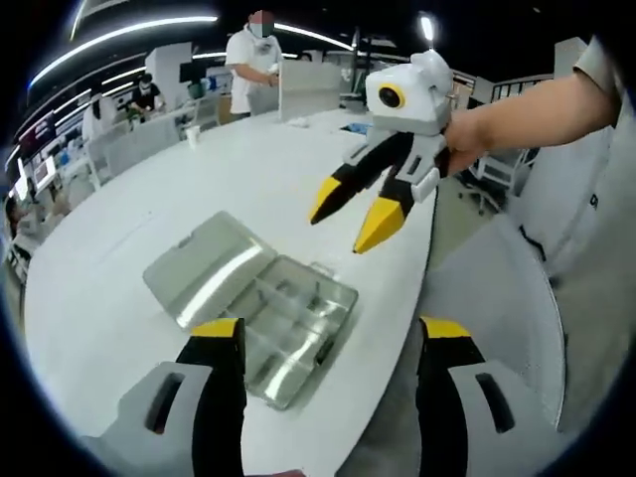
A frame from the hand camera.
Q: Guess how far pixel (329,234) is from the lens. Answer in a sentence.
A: The photo places pixel (329,234) at a depth of 38.4 cm.
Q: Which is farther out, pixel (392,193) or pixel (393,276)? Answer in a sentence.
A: Seen from the camera, of pixel (392,193) and pixel (393,276) the further one is pixel (393,276).
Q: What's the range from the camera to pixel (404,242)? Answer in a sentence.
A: The camera is separated from pixel (404,242) by 37.9 cm.
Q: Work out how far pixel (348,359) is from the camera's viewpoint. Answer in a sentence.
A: From the lens, pixel (348,359) is about 21.9 cm away.
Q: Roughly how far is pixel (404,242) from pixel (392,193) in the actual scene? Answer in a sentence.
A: The distance of pixel (404,242) from pixel (392,193) is about 24.1 cm.
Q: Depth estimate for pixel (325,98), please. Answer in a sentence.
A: From the lens, pixel (325,98) is about 132.8 cm away.
